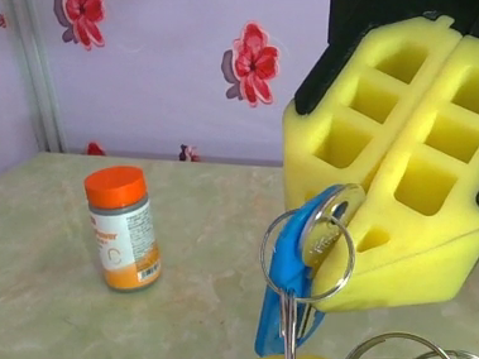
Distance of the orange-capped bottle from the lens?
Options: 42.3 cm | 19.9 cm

42.3 cm

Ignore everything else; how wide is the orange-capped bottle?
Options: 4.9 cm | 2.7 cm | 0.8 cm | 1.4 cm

4.9 cm

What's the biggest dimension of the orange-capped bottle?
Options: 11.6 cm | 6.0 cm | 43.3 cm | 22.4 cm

11.6 cm

